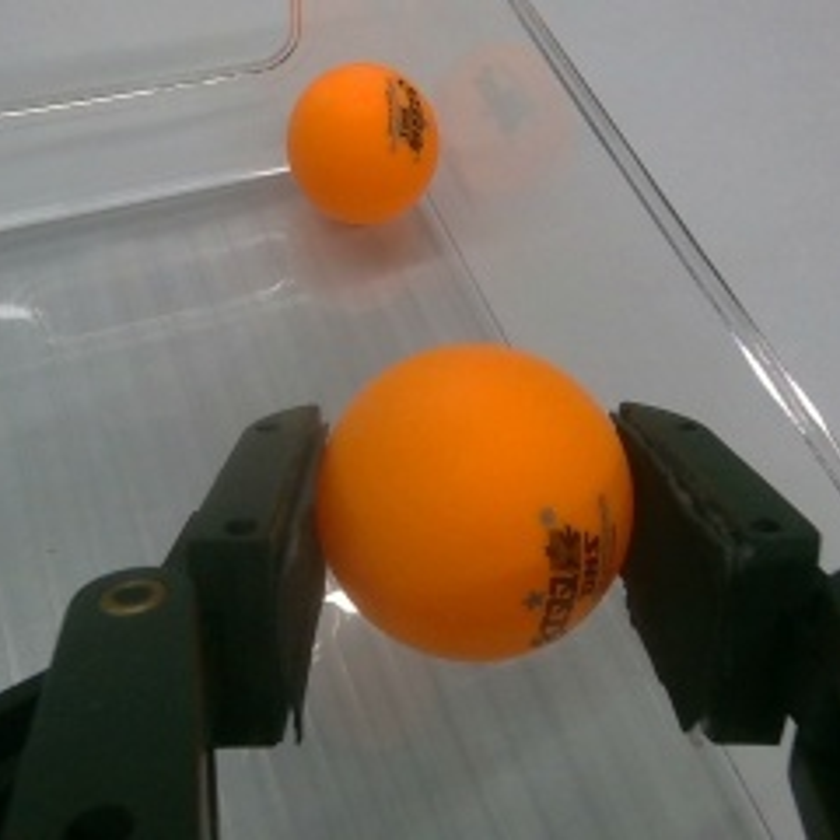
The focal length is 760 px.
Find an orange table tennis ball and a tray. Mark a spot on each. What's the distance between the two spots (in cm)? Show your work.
Orange table tennis ball: at (474, 481), depth ≈ 6.9 cm
Tray: at (33, 285), depth ≈ 19.9 cm
Difference across the image ≈ 11.0 cm
Depth difference = 19.9 − 6.9 = 13.0 cm
Total distance = √(difference across the image² + depth difference²) = √(11.0² + 13.0²) = 17.0 cm
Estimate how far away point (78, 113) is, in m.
0.226
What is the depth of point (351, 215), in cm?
19.7
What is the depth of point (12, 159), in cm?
21.6
